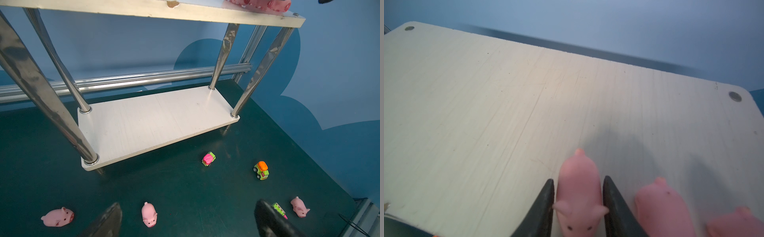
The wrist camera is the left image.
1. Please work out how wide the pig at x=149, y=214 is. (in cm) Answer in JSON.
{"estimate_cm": 3.4}
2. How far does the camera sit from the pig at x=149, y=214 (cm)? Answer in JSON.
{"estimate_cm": 30.5}
